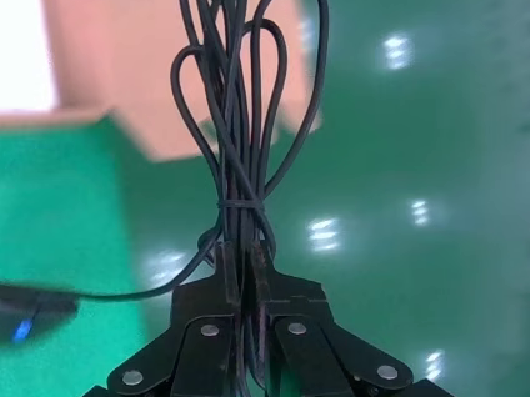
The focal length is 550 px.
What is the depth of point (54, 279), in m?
0.425
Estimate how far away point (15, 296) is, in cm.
39.4
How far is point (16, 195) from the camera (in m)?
0.408
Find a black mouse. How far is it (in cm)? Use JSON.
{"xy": [0, 313], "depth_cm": 39.2}
